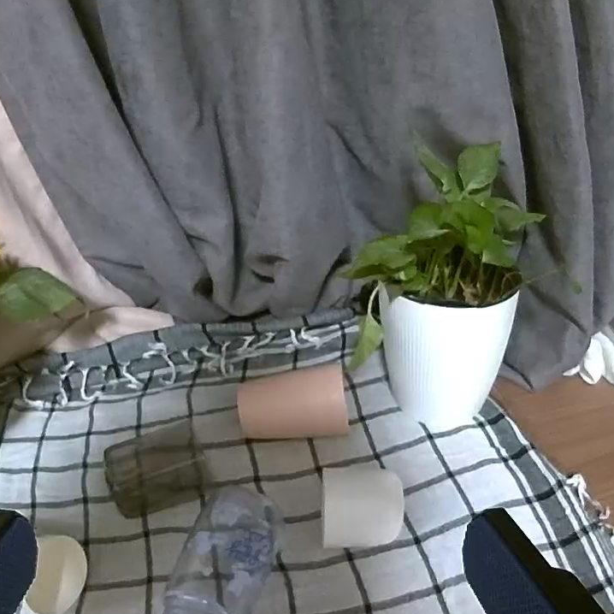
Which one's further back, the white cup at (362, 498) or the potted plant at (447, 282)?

potted plant

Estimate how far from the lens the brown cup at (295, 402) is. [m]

0.509

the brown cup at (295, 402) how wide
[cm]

6.7

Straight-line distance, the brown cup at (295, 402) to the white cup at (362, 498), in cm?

13.8

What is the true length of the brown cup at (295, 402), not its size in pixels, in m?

0.106

